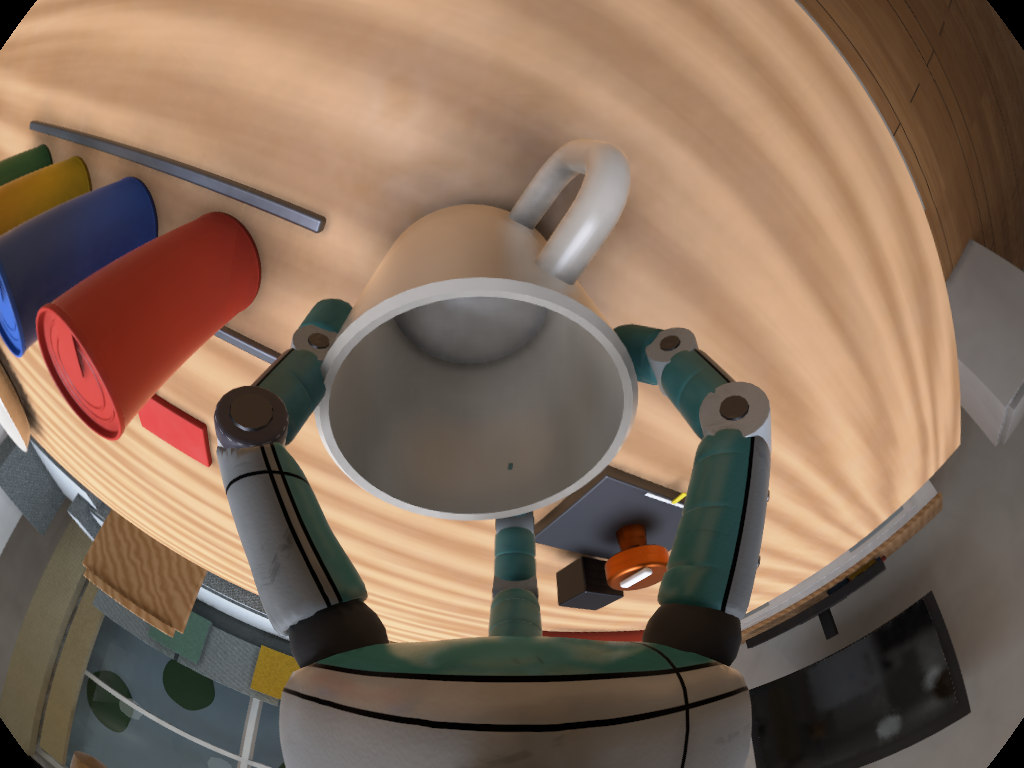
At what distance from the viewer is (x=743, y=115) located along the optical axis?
0.366 ft

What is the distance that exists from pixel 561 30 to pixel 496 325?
0.14 meters

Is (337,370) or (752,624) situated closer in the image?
(337,370)

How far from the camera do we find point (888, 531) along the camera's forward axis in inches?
41.80

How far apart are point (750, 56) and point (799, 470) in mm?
322

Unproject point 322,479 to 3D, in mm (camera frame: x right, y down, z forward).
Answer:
(-150, 76, 259)

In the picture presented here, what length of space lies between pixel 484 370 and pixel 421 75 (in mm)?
139

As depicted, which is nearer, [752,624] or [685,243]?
[685,243]

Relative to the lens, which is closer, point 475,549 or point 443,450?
point 443,450

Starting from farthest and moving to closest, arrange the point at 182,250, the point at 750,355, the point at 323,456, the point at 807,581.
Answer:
the point at 807,581
the point at 323,456
the point at 750,355
the point at 182,250

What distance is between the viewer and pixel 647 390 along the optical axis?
0.20 metres

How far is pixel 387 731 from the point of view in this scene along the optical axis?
2.2cm

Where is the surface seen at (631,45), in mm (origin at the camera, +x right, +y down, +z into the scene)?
(49, -138, 99)

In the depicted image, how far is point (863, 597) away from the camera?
1.32m

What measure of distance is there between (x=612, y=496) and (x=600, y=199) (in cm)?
22.0

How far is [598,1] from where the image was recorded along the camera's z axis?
0.09 metres

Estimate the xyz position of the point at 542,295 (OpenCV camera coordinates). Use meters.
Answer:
(0.006, -0.017, 0.071)

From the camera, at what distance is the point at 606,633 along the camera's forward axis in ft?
1.67

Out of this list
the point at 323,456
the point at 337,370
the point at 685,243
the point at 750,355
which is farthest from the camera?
the point at 323,456

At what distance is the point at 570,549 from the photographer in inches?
11.61

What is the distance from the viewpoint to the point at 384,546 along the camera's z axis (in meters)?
0.32

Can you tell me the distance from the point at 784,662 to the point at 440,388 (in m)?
3.15

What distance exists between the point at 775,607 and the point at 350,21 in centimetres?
257.9
